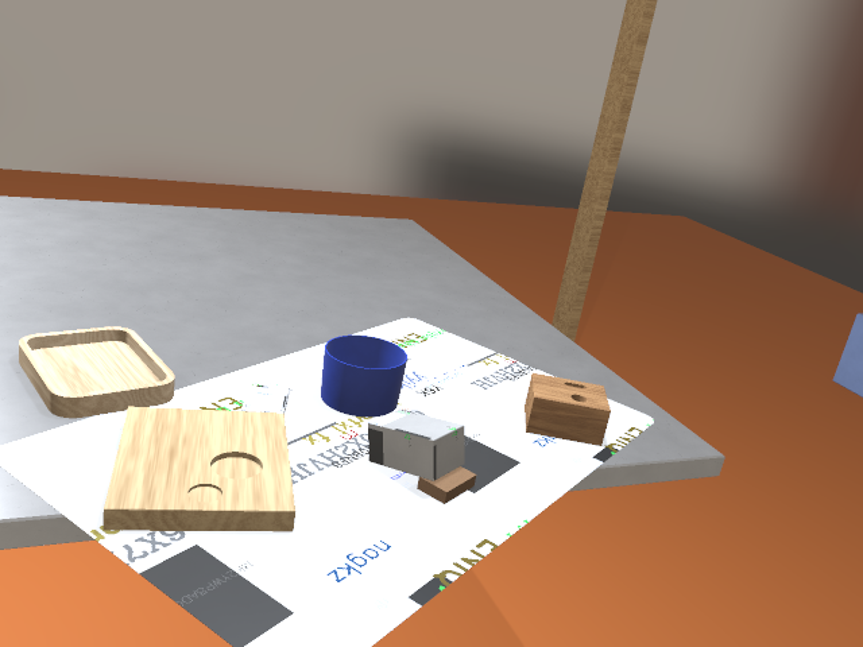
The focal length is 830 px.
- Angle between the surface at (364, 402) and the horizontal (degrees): 87 deg
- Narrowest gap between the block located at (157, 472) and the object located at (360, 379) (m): 0.08 metres
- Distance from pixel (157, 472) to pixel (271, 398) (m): 0.20 metres
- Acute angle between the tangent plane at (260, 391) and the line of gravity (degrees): 90 deg
